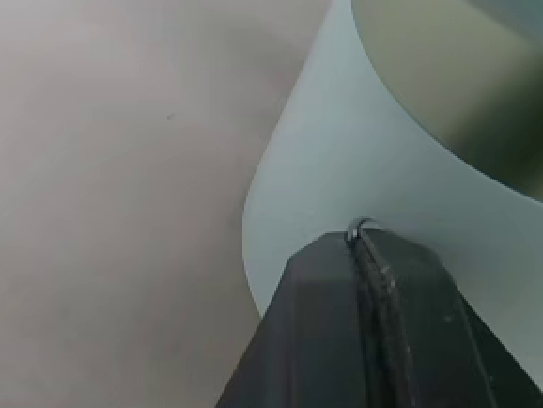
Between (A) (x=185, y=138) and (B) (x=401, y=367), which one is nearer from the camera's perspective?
(B) (x=401, y=367)

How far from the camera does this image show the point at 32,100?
147mm

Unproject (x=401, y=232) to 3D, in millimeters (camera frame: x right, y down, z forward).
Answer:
(17, 4, 94)

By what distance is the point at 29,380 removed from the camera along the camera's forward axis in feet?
0.378

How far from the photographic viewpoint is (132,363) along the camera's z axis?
0.394 ft

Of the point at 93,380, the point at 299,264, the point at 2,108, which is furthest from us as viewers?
the point at 2,108

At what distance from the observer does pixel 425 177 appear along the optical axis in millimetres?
88

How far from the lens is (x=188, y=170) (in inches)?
5.73

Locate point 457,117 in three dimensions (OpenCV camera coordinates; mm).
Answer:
(21, -10, 82)

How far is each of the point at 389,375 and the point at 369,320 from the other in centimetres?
1.2

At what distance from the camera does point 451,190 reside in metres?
0.086

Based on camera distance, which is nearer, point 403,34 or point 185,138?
point 403,34

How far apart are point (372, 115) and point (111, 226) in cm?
6.1

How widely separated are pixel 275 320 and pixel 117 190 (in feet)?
0.230

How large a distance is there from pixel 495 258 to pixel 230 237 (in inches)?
2.39

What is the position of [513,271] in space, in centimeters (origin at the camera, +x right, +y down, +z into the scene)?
(3.0, 0.8, 9.0)

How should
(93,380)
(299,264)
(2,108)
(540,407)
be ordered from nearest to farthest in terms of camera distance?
(540,407)
(299,264)
(93,380)
(2,108)

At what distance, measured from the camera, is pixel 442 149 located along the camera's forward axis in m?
0.085

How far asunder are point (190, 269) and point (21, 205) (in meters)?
0.032

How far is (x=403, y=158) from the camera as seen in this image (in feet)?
0.292

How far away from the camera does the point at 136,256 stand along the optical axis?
0.132 meters

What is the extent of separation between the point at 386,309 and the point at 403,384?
15 mm

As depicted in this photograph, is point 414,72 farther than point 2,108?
No
